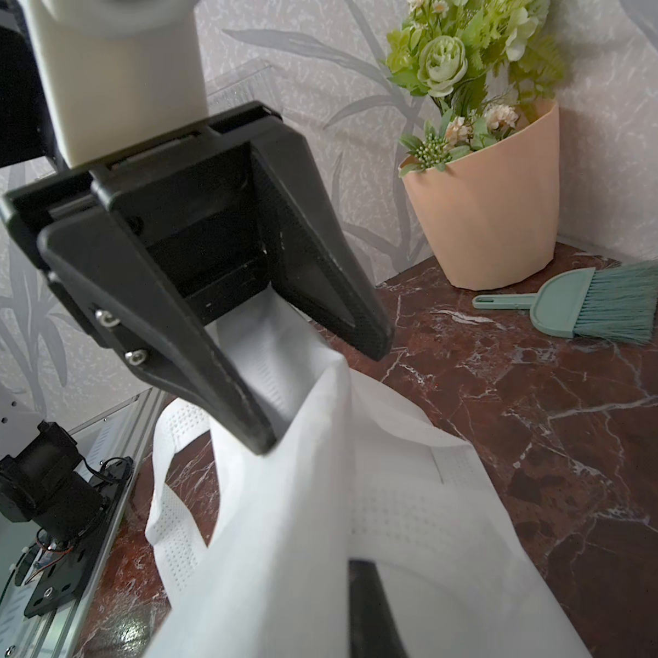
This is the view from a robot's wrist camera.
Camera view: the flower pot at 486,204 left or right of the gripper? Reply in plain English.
The flower pot at 486,204 is positioned to the gripper's right.
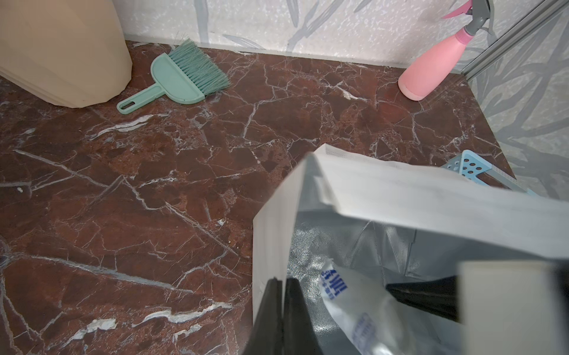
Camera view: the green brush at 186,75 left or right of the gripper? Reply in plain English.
The green brush at 186,75 is positioned to the gripper's left.
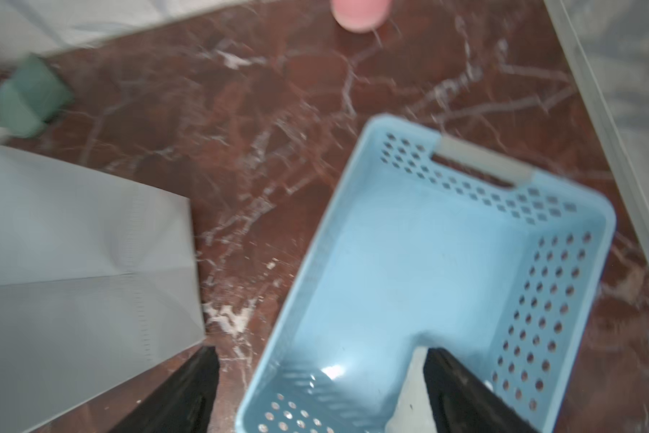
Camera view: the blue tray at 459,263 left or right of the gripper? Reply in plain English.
The blue tray at 459,263 is positioned to the gripper's right.
